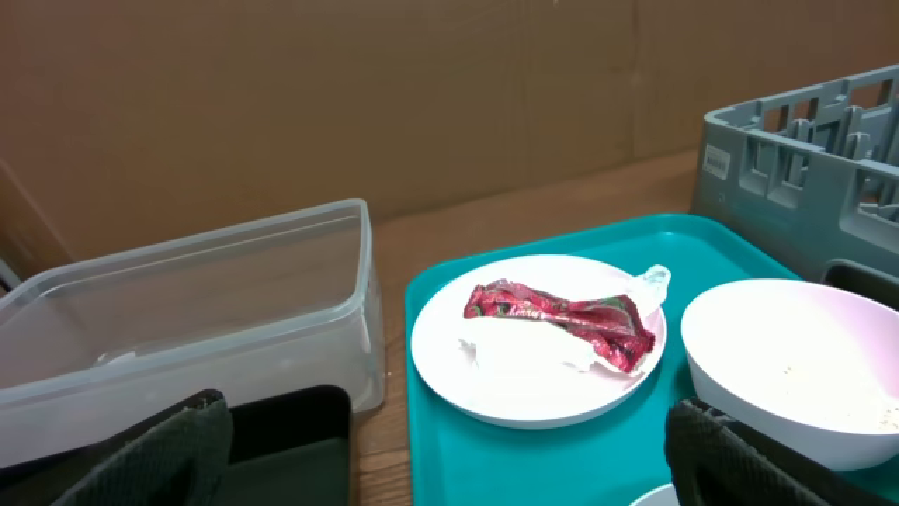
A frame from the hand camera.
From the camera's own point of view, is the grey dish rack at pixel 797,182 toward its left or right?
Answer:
Right.
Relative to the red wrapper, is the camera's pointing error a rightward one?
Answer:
No.
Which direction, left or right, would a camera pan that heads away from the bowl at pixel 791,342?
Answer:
Left.
